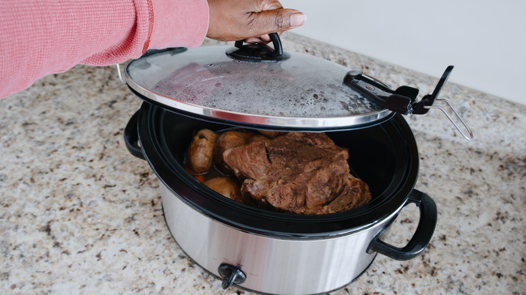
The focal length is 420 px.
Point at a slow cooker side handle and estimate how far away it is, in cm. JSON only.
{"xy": [419, 234], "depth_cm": 45.0}
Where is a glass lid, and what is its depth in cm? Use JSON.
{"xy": [253, 87], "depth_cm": 41.3}
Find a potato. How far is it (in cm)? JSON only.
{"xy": [201, 151], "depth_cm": 56.0}
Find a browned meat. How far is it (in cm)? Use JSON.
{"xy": [297, 174], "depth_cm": 51.3}
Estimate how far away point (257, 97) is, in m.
0.402
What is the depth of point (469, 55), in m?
0.655
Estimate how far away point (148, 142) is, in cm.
47.5
